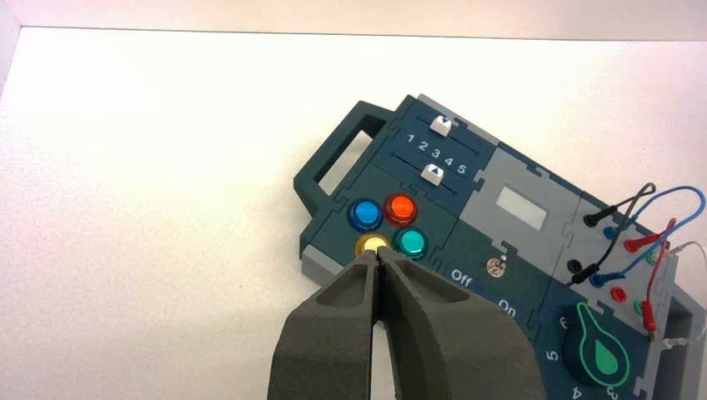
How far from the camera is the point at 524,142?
487mm

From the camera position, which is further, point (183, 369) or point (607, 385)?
point (183, 369)

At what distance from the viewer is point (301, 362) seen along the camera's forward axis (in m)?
0.069

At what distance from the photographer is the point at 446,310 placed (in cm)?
8.3

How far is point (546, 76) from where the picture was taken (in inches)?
21.40

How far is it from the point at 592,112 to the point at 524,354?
58.0 centimetres

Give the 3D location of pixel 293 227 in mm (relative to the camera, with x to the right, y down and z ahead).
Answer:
(-66, 27, 398)

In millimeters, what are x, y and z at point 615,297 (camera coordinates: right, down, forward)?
(240, 87, 328)

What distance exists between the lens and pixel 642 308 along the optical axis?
308 mm

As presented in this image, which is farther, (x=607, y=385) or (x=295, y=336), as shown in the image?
(x=607, y=385)

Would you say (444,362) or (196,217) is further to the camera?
(196,217)

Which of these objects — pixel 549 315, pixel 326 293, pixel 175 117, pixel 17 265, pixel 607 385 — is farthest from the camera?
pixel 175 117

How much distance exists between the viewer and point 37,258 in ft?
1.154

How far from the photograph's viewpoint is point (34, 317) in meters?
0.332

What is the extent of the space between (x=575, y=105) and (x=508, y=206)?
288mm

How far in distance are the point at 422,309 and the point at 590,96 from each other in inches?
23.59

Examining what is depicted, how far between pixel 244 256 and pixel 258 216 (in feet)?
0.152

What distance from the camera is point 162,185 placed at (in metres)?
0.398

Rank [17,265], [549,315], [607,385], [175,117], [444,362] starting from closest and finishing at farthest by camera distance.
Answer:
[444,362]
[607,385]
[549,315]
[17,265]
[175,117]

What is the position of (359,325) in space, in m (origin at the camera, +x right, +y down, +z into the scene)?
(0.001, 0.027, 0.079)

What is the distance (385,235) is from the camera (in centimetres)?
32.0

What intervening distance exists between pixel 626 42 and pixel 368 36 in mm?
444

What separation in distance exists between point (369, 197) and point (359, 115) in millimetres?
92
